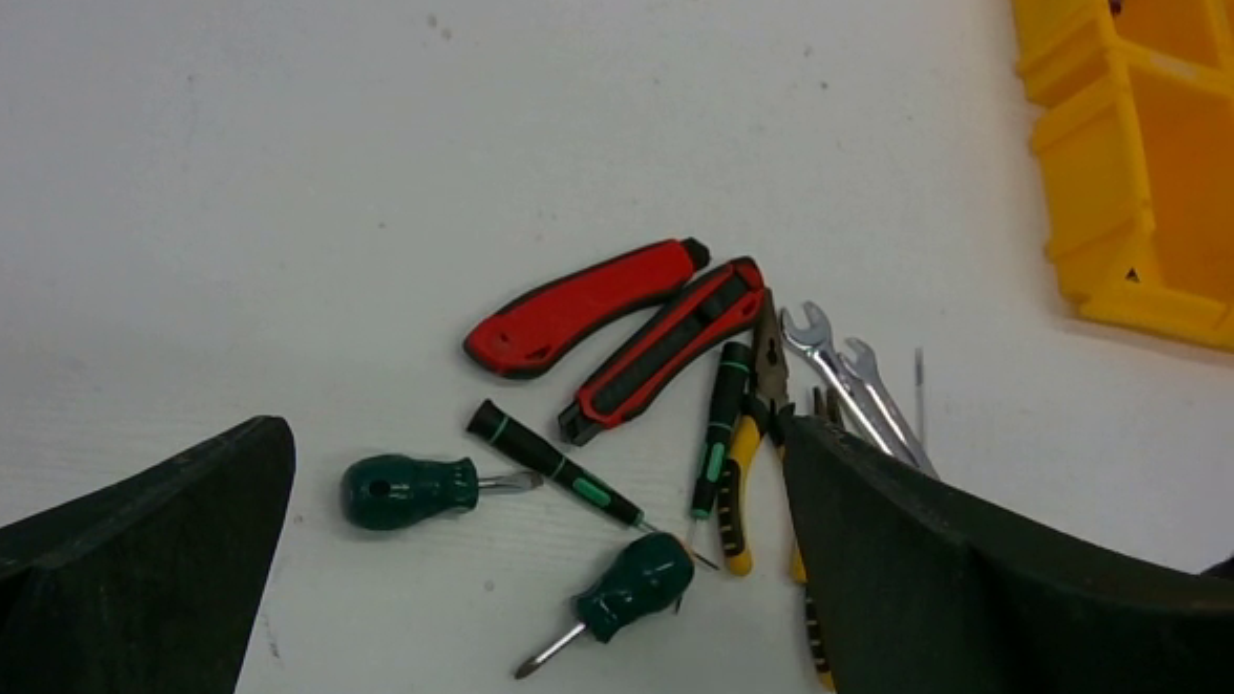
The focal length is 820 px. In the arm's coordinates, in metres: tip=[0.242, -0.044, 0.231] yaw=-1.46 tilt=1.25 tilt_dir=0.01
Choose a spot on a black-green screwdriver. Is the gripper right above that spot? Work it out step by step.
Black-green screwdriver: at (391, 489)
Spot straight below the gripper: (395, 555)
Offset right in the picture ≈ -0.006 m
Offset up in the picture ≈ 0.025 m
Picture right, in the arm's axes = (cos(yaw), sin(yaw)) = (cos(-1.46), sin(-1.46)) = (0.111, -0.994)
Picture up, in the arm's axes = (-sin(yaw), cos(yaw)) = (0.994, 0.111)
Move = offset right · picture right + offset up · picture up = -0.006 · (0.111, -0.994) + 0.025 · (0.994, 0.111) = (0.024, 0.009) m
Target = tip + move = (0.242, -0.044) + (0.024, 0.009) = (0.266, -0.035) m
Distance to move = √(0.024² + 0.009²) = 0.026 m
Lined up (within 0.02 m)? 0.026 ≥ 0.02, so no
